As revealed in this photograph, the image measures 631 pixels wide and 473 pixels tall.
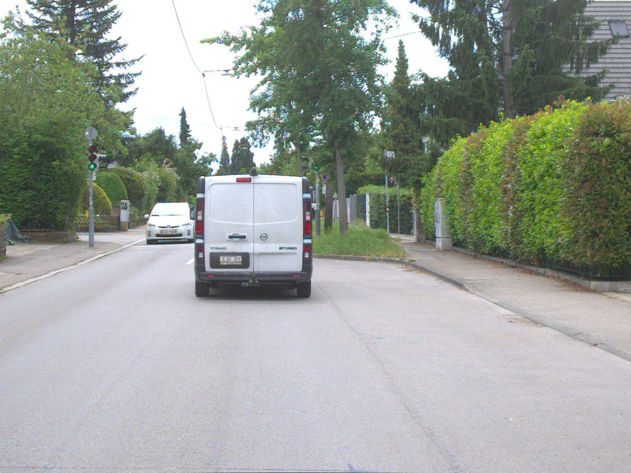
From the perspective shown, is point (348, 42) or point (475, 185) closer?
point (475, 185)

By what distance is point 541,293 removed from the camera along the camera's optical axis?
73.9 feet

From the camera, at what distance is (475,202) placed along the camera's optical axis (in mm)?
33646

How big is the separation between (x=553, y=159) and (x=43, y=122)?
26819 millimetres

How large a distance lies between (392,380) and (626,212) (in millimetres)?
10818

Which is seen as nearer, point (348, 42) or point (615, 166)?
point (615, 166)

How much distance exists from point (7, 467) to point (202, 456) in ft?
3.88

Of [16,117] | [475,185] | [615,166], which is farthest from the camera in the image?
[16,117]

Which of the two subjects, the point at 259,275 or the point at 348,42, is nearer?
the point at 259,275

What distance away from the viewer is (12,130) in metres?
47.6

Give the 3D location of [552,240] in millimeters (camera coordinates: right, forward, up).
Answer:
(4373, 25034, -70)

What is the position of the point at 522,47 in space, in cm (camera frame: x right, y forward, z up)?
(657, 4294, 596)

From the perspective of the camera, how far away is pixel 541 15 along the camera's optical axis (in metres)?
41.5

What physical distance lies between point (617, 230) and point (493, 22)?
82.8ft

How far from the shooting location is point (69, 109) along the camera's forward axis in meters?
47.5

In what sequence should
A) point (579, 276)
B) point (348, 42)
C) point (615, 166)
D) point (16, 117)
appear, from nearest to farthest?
point (615, 166), point (579, 276), point (348, 42), point (16, 117)

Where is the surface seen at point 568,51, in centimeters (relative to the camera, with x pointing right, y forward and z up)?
(792, 4249, 577)

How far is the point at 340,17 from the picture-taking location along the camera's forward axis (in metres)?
38.5

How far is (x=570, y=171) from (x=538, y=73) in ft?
62.0

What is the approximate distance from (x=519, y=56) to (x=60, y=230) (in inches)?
655

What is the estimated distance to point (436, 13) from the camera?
146 feet

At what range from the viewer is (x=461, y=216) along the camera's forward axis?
119 ft

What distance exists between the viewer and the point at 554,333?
16.6 metres
